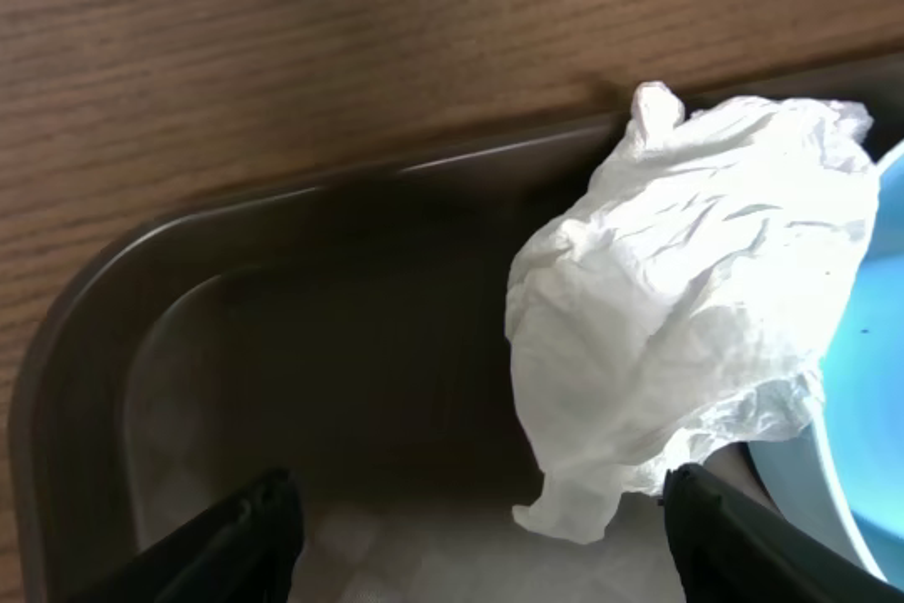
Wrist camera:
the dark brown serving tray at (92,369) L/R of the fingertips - left
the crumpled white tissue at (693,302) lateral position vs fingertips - right by 3.9cm
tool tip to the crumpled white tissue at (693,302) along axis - 1.6cm
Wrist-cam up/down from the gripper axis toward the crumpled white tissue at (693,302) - up
